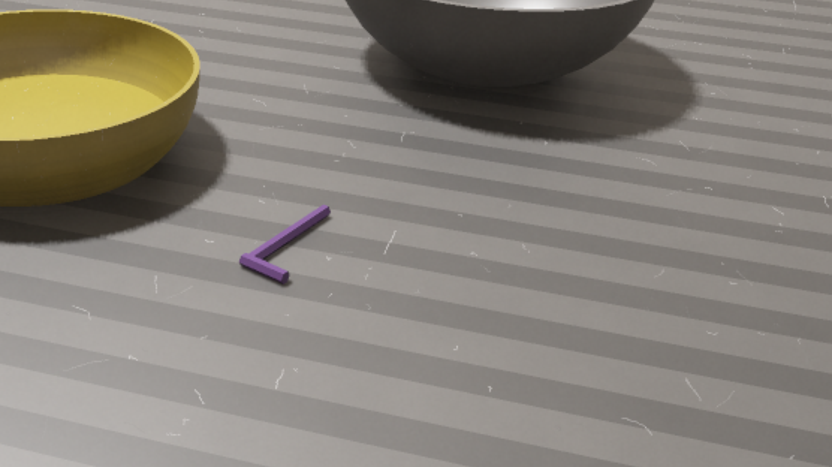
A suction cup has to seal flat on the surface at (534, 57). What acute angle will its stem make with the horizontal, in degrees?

33°

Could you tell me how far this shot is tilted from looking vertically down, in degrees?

59°

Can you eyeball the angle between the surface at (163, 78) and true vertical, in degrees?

26°

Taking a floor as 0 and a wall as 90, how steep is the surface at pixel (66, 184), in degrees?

60°

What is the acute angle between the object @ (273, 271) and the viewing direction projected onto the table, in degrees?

29°

